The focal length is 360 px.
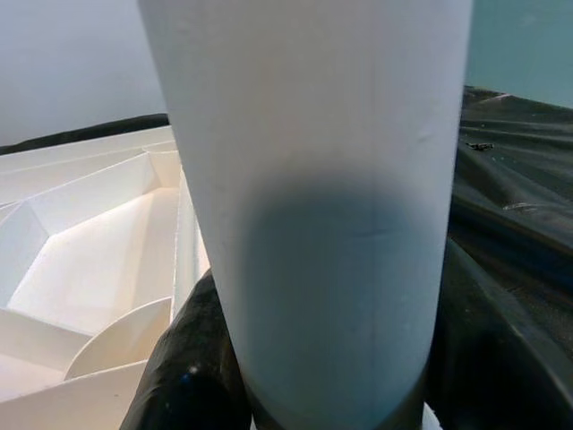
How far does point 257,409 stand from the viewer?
62 millimetres

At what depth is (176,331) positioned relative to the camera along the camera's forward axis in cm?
6.1

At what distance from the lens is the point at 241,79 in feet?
0.170

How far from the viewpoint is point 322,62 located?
5.0cm

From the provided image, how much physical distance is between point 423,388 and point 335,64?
0.054 meters

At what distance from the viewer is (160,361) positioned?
57mm

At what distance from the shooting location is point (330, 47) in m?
0.049

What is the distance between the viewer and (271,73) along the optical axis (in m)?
0.051

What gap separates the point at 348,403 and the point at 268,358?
0.014 meters

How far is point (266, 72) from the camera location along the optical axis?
5.1 cm

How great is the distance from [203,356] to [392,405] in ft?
0.102

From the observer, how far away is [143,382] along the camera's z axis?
0.184ft

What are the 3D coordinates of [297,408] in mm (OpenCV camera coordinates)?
(2, 32, 58)

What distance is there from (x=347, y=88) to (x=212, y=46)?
0.020 m

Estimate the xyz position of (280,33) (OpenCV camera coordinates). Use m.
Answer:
(-0.001, -0.023, 0.048)

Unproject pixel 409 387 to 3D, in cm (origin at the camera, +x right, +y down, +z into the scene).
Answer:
(2.0, 2.9, 5.8)
